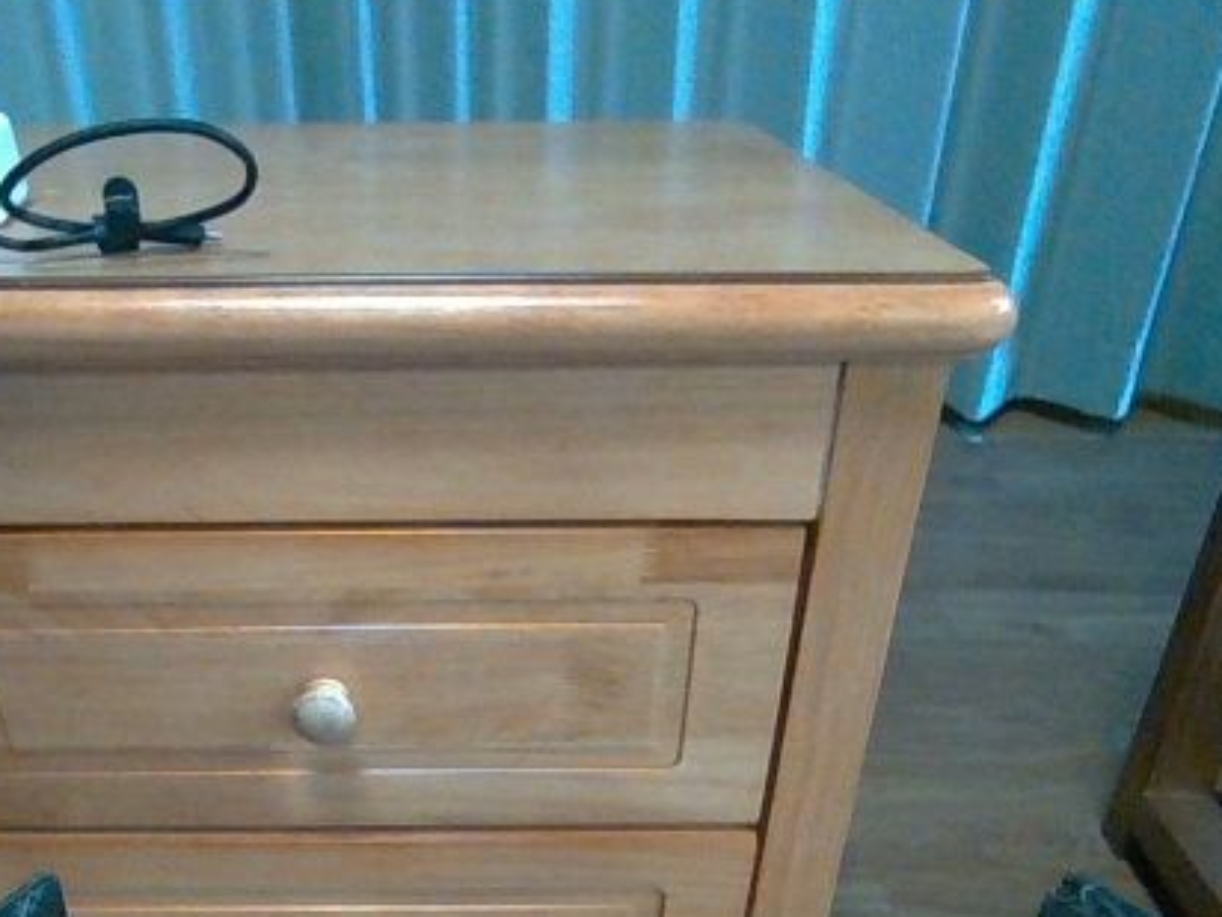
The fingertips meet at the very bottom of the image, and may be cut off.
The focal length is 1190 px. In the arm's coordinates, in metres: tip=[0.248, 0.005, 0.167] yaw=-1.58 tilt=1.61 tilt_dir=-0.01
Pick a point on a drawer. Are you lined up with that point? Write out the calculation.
Drawer: pixel (496, 684)
Where the gripper would land if it went straight down: below the image
Offset right in the image ≈ 0.008 m
Offset up in the image ≈ 0.339 m
Image right, in the arm's axes = (cos(yaw), sin(yaw)) = (cos(-1.58), sin(-1.58)) = (-0.009, -1.000)
Image up, in the arm's axes = (-sin(yaw), cos(yaw)) = (1.000, -0.009)
Move = offset right * image right + offset up * image up = 0.008 * (-0.009, -1.000) + 0.339 * (1.000, -0.009) = (0.339, -0.011) m
Target = tip + move = (0.248, 0.005) + (0.339, -0.011) = (0.587, -0.006) m
Distance to move = sqrt(0.339^2 + (-0.011)^2) = 0.339 m
Lined up (within 0.02 m)? 0.339 >= 0.02, so no
